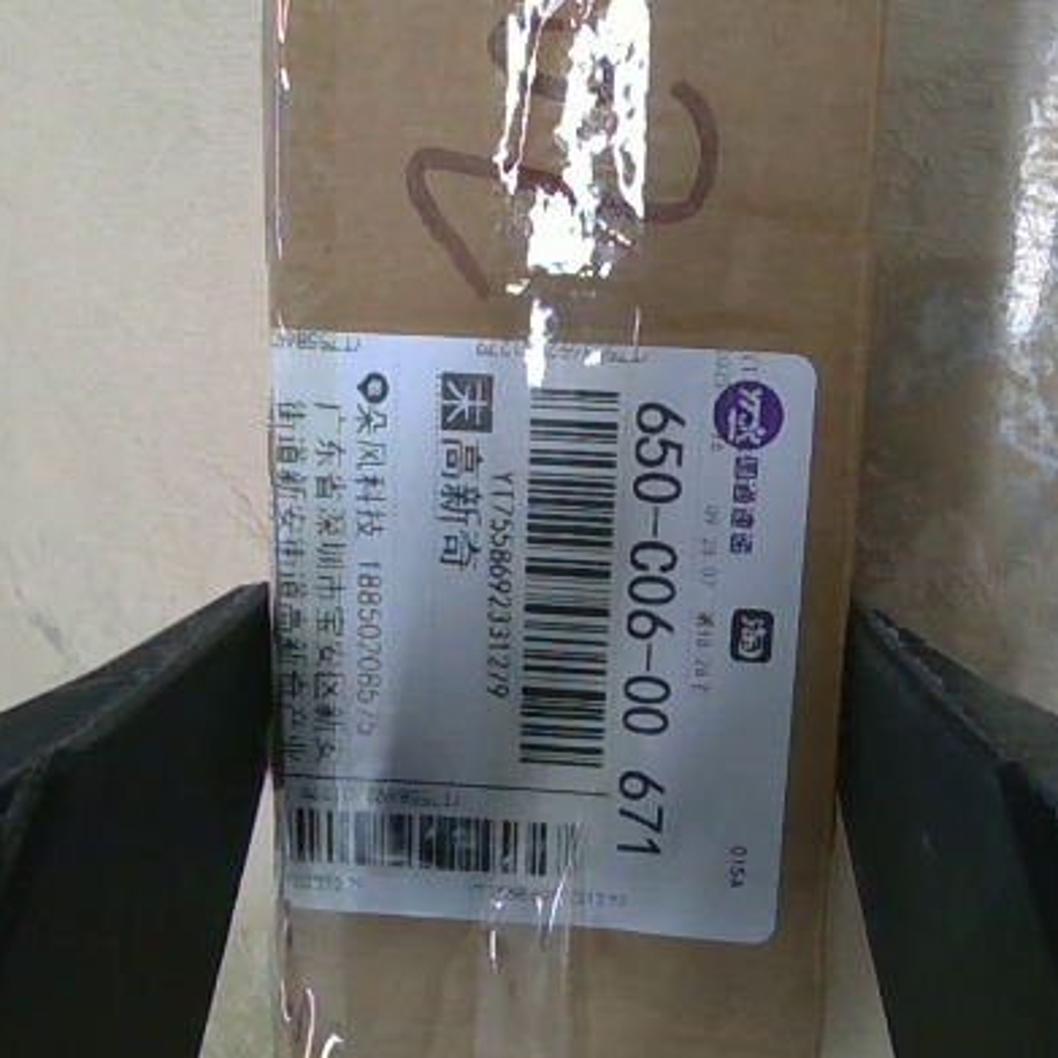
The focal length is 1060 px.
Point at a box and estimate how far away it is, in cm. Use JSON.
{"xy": [580, 14], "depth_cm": 11.8}
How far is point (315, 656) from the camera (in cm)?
12.8
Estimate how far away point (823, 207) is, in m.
0.12
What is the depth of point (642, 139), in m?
0.12
